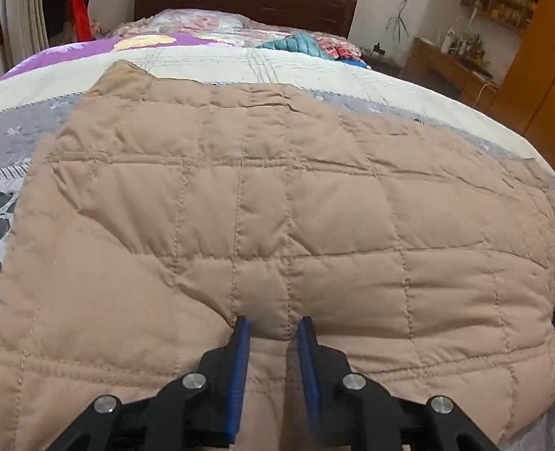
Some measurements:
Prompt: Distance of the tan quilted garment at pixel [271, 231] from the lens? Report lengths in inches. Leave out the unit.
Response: 5.8

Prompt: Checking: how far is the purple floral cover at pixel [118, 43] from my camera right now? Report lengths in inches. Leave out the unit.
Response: 25.3

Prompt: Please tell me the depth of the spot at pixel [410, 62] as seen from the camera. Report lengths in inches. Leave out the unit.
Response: 93.9

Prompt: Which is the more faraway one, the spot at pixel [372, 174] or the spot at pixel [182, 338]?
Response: spot at pixel [372, 174]

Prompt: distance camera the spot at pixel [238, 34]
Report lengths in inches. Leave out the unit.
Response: 62.9

